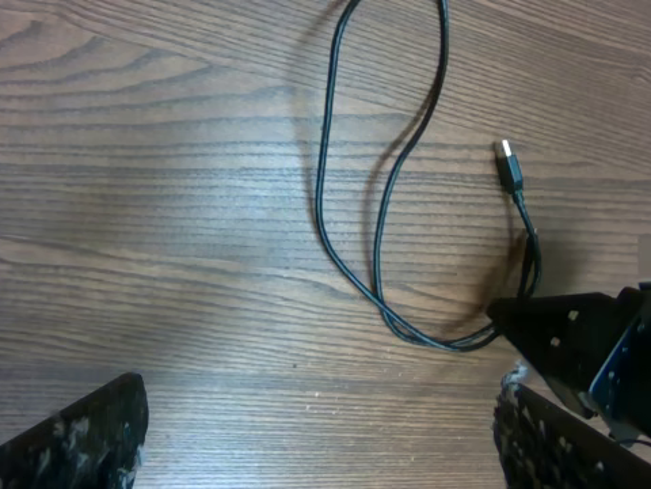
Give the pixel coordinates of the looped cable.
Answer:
(320,192)

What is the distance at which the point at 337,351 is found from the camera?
12.21 inches

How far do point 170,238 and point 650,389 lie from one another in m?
0.279

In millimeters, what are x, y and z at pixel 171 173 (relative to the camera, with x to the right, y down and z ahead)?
(-94, -43, 269)

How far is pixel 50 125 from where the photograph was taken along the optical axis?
24.8cm

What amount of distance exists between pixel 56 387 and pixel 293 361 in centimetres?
14.4

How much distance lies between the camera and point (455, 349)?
0.334m

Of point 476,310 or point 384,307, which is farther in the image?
point 476,310

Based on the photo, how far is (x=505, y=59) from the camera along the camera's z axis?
33.4cm

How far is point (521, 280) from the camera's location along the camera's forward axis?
0.351 meters

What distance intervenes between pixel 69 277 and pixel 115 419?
20.6cm

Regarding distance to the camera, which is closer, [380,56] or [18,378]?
[18,378]

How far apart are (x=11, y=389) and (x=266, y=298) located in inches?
6.09

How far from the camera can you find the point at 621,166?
37.7 centimetres

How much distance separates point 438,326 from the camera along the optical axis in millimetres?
334

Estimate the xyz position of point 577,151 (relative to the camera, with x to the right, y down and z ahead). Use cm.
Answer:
(20.8, -7.7, 36.1)

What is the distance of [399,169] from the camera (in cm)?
31.0

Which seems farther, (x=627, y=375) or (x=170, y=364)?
(x=170, y=364)
